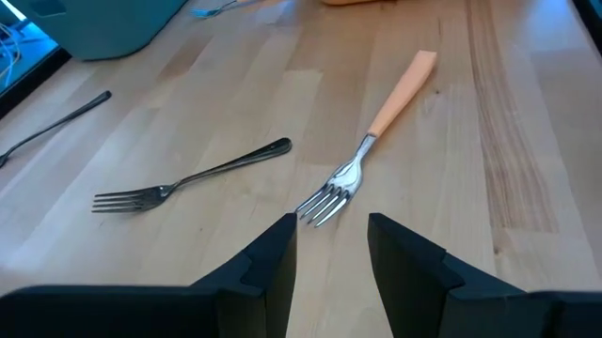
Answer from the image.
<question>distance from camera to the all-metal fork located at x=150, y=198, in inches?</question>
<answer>10.4in</answer>
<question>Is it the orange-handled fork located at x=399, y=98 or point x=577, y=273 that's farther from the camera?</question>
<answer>the orange-handled fork located at x=399, y=98</answer>
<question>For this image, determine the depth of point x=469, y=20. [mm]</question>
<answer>318mm</answer>
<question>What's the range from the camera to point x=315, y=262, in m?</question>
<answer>0.197m</answer>
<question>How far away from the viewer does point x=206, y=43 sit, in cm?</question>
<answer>43.0cm</answer>
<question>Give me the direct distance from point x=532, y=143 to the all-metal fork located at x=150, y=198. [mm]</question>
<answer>303mm</answer>
